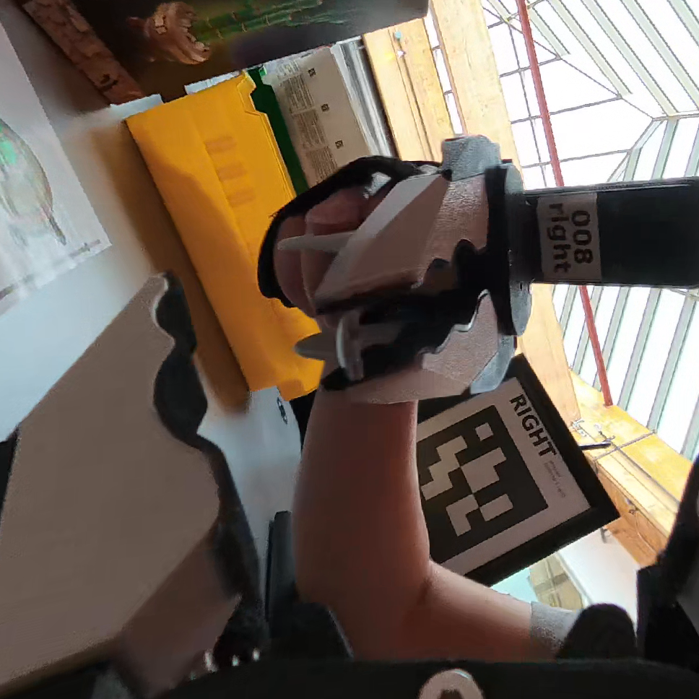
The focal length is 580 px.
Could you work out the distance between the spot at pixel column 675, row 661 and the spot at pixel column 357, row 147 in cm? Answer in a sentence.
My estimate is 79.0 centimeters.
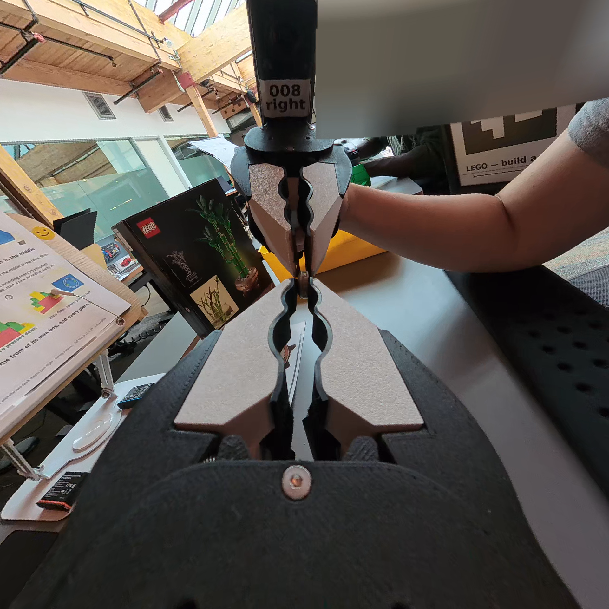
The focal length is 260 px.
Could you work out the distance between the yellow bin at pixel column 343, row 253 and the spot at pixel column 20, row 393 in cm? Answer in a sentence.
My estimate is 53.3 centimeters.
